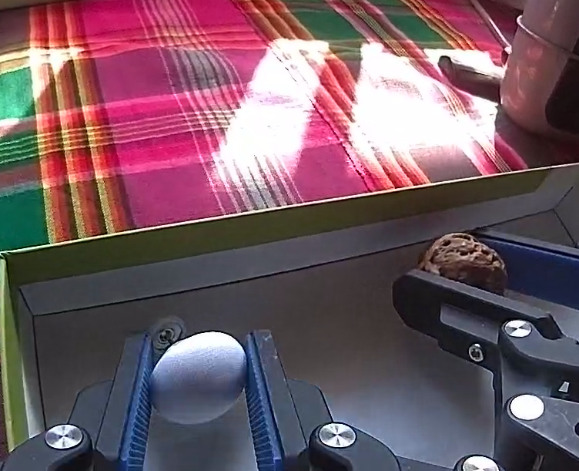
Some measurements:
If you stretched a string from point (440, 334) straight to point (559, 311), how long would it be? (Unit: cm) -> 9.3 centimeters
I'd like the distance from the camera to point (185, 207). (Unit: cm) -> 16.6 centimeters
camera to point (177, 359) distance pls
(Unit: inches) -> 4.1 inches
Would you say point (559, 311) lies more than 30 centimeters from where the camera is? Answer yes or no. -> No
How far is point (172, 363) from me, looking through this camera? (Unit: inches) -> 4.0 inches
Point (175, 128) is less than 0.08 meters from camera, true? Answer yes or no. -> No
